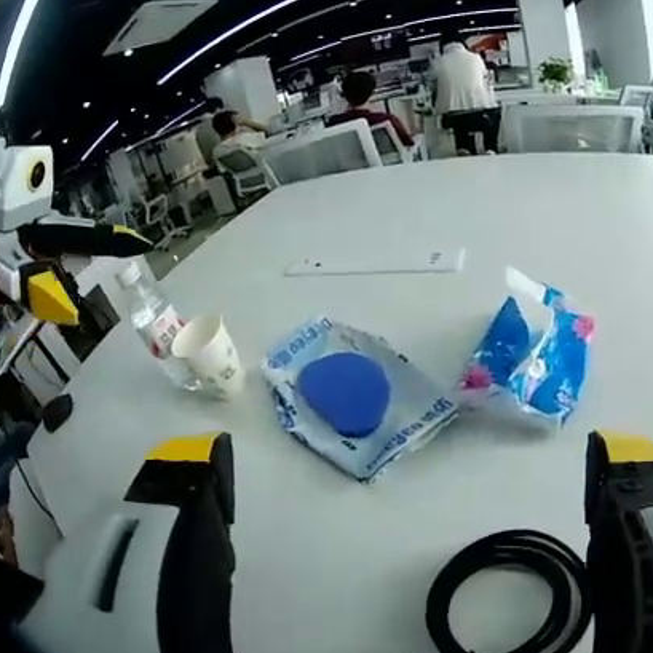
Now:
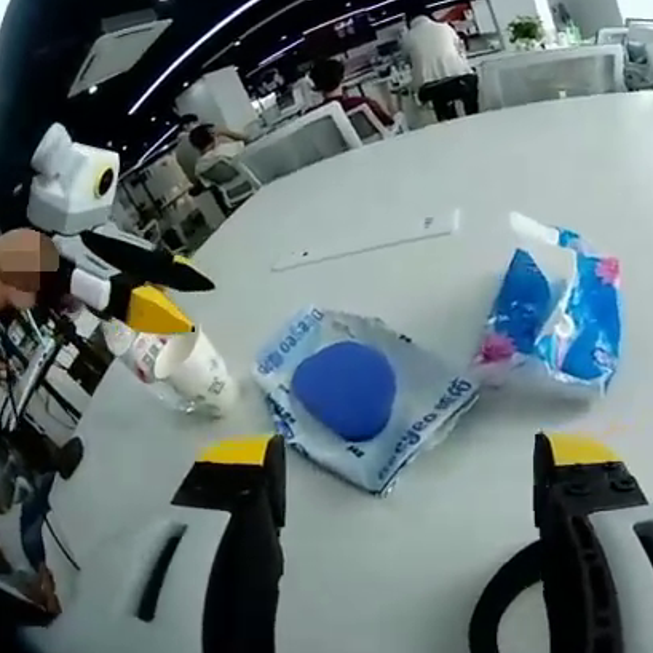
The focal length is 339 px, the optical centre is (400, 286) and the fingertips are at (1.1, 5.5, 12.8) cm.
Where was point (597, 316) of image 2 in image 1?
[566, 364]
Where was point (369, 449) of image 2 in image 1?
[361, 445]
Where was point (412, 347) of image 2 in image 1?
[408, 366]
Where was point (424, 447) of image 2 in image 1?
[408, 448]
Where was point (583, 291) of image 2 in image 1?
[558, 341]
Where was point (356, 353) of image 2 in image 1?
[359, 364]
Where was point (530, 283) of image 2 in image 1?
[515, 328]
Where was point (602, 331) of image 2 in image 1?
[567, 377]
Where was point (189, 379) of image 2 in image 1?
[204, 362]
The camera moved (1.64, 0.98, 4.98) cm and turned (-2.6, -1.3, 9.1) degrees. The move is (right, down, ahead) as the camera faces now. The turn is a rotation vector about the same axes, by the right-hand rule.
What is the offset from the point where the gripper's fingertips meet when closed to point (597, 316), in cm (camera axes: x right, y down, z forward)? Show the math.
Same point in image 1: (566, 364)
Lens distortion: too large to triangulate
Depth ≈ 21.1 cm
Right of the camera ≈ 14.0 cm
Down from the camera ≈ 2.1 cm
From the fingertips = (right, down, depth) - fingertips = (14.0, 2.1, 21.1) - (1.1, 5.5, 12.8) = (12.9, -3.4, 8.3) cm
Would closing now pinch that exact spot? no
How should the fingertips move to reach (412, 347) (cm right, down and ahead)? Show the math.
Same point in image 1: (408, 366)
Lens distortion: small
Corrected for the turn = (408, 366) rotated by (2.6, 1.3, -9.1) degrees = (427, 347)
Shift in x = 427 - 412 = 15 px
Pixels from centre = 427 - 400 = 27 px
Depth = (focal length * move right - pixels from centre * move ahead) / shift = (339 * 1.64 - 27 * 4.98) / 15 = (555.96 - 134.46) / 15 = 421.5 / 15 = 28.1 cm
Right of the camera = (x - centre x) * depth / focal length = (412 - 400) * 28.1 / 339 = 1.0 cm
Down from the camera = (y - centre y) * depth / focal length = (347 - 286) * 28.1 / 339 = 5.1 cm
From the fingertips = (right, down, depth) - fingertips = (1.0, 5.1, 28.1) - (1.1, 5.5, 12.8) = (-0.1, -0.4, 15.3) cm
Would closing now pinch that exact spot? no
